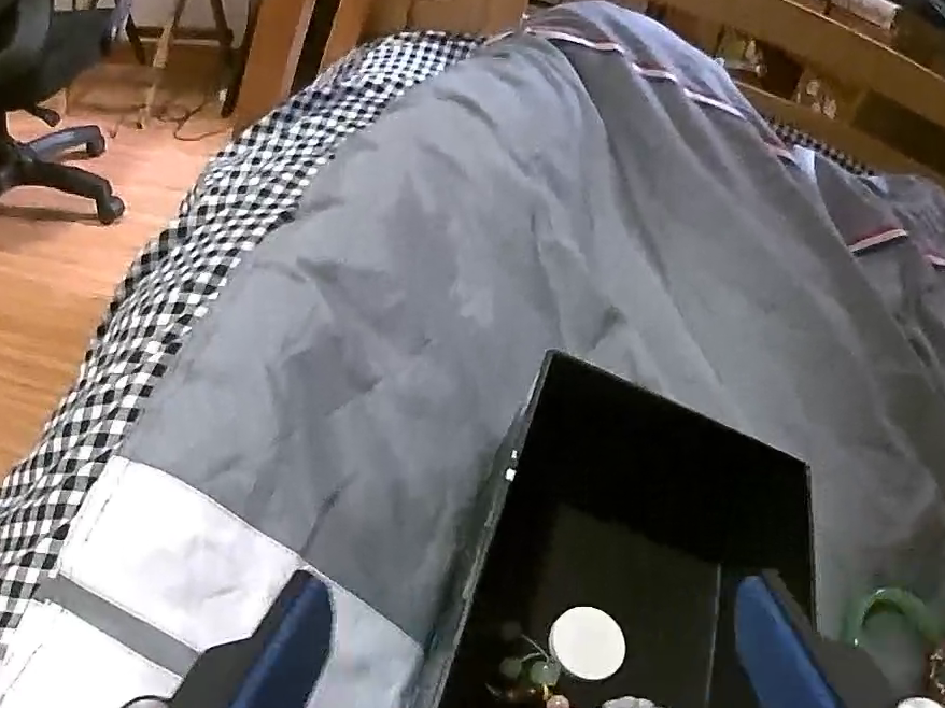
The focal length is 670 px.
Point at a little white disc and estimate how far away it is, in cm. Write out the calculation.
Position in the image: (589, 641)
Opposite edges: (560, 615), (616, 671)
Size in pixels = √((616 − 560)² + (671 − 615)²) = 79 px
Real size ≈ 3.1 cm
Distance = focal length × real size ÷ size in pixels = 670 × 3.1 ÷ 79 = 26.3 cm
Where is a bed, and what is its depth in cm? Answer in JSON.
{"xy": [503, 306], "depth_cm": 32.2}
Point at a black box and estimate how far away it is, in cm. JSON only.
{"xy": [653, 456], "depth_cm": 26.7}
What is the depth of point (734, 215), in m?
0.43
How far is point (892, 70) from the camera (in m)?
0.77
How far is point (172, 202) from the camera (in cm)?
128.1
